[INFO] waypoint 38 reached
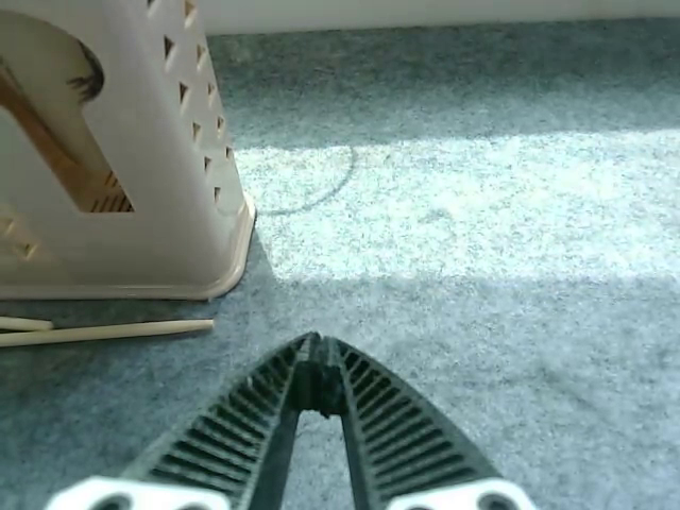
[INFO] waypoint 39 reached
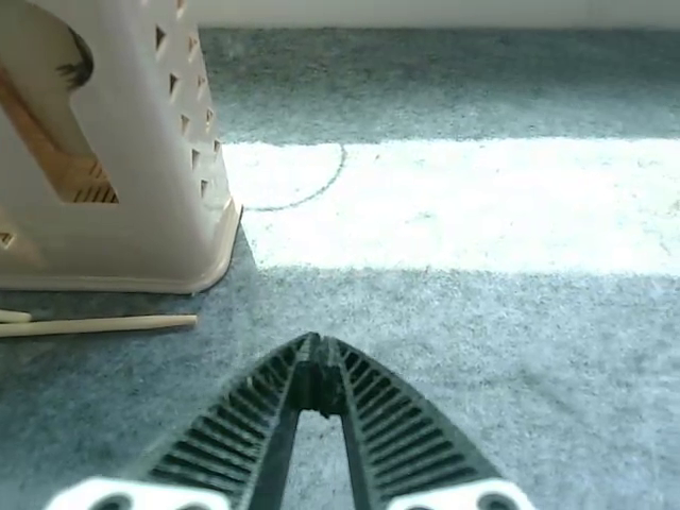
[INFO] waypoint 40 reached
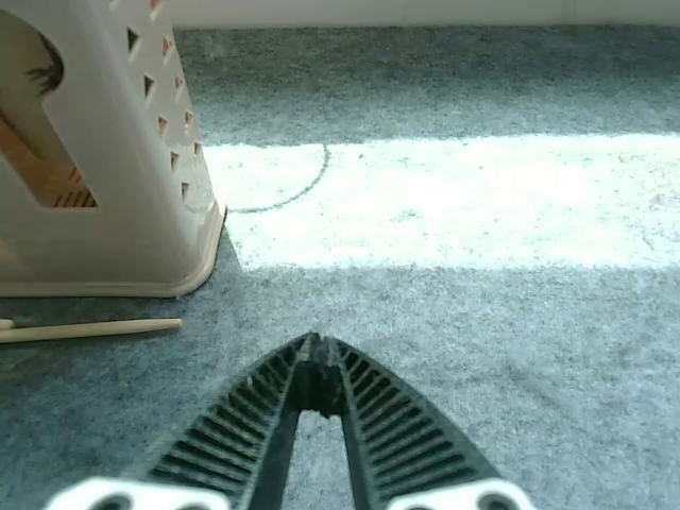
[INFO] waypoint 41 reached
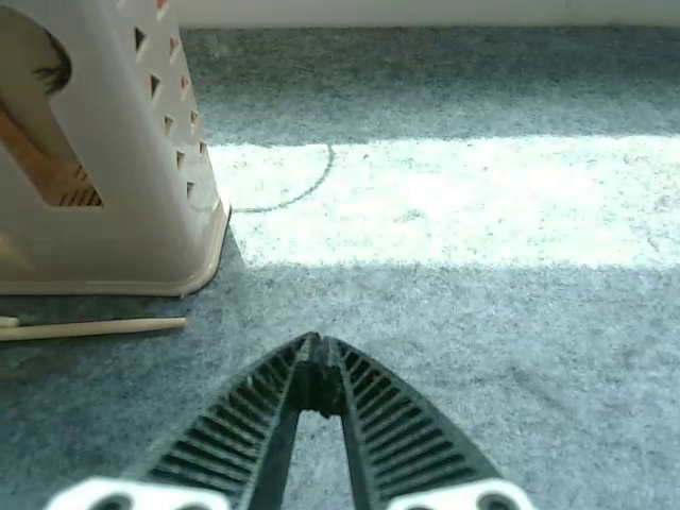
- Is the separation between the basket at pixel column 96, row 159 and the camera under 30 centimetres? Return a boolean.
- true
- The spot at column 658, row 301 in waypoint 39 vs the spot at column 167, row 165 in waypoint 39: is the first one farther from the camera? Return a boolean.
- true
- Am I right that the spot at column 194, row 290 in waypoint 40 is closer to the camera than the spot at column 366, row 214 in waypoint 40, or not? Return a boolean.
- true
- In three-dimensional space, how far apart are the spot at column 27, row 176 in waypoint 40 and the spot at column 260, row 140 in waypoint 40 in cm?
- 14.7 centimetres
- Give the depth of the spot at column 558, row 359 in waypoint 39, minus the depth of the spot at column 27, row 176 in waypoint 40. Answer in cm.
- 3.7 centimetres
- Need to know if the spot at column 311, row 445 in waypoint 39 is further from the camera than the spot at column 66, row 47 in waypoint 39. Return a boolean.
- true
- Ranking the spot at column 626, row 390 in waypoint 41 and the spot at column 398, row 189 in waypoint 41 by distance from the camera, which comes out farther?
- the spot at column 398, row 189 in waypoint 41
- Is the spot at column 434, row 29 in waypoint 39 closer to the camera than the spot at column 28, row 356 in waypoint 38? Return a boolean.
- false
